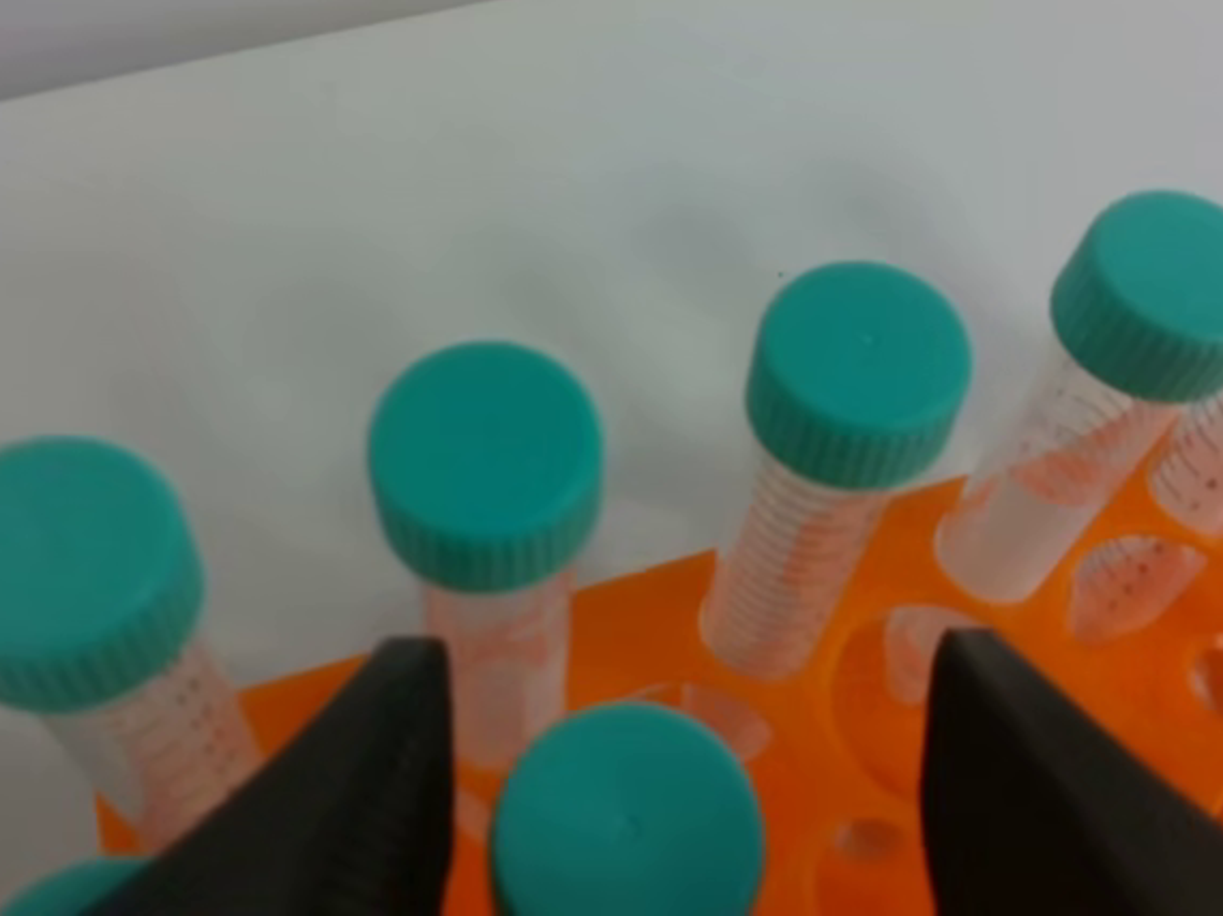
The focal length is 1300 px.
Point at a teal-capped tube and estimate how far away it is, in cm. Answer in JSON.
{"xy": [627, 820], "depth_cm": 9.4}
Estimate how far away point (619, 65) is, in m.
0.323
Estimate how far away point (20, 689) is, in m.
0.099
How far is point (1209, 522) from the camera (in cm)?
18.8
